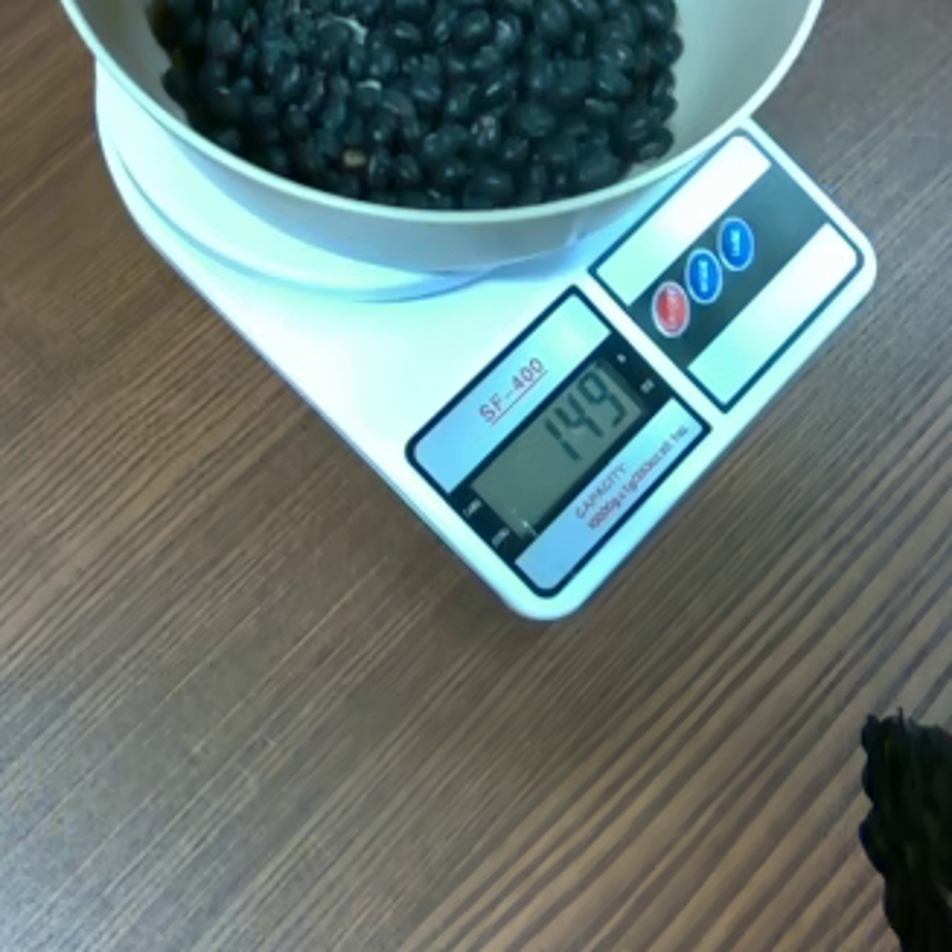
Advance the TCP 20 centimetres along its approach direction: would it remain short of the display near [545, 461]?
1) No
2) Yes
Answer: 1
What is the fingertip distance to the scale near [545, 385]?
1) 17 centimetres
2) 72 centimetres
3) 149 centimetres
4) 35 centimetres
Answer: 1
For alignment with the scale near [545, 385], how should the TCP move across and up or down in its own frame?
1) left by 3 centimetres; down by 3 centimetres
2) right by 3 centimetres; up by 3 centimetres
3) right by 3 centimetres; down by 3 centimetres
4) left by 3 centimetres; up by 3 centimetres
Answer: 3
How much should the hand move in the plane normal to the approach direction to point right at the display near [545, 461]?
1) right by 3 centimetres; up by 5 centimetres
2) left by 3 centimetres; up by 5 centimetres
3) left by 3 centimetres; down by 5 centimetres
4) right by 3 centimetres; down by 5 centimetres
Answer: 4
